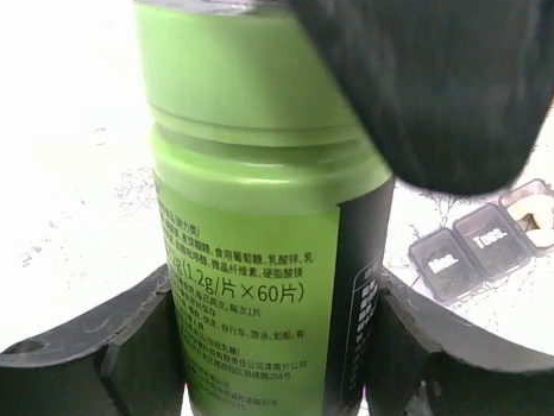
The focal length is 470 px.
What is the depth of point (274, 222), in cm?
7.6
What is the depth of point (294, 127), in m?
0.07
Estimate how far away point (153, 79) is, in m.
0.07
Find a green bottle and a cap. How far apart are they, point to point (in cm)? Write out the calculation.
Green bottle: at (256, 272), depth ≈ 8.2 cm
Cap: at (232, 46), depth ≈ 6.2 cm
Gap in the image plane ≈ 3.3 cm
Depth gap = 8.2 - 6.2 = 2.0 cm
Straight-line distance = √(gap in the image plane² + depth gap²) = √(3.3² + 2.0²) = 3.9 cm
